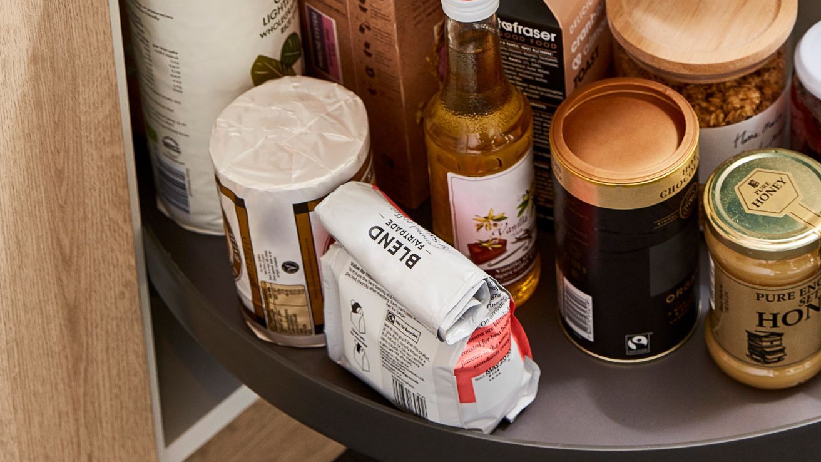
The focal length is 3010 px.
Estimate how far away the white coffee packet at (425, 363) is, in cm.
145.1
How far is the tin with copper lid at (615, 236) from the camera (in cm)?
149.0
